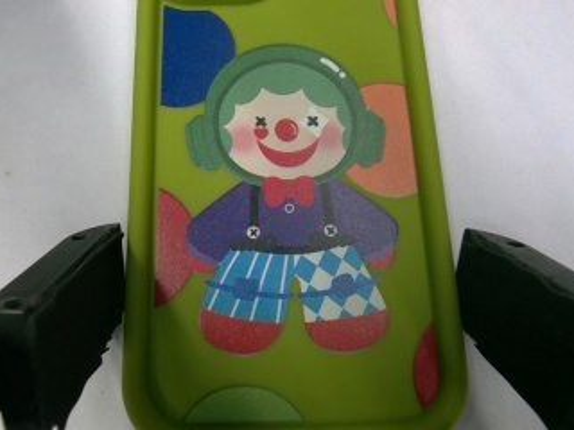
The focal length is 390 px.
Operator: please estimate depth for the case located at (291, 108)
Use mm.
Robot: It's roughly 99 millimetres from the lens.
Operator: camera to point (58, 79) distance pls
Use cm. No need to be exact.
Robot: 11 centimetres from the camera.
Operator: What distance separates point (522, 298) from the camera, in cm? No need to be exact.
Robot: Somewhere near 7 centimetres.
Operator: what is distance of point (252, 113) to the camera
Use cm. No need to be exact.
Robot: I'd estimate 10 centimetres.
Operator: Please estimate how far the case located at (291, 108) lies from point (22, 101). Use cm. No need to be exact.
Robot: ~8 centimetres
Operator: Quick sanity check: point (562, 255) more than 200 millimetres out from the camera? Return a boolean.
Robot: False
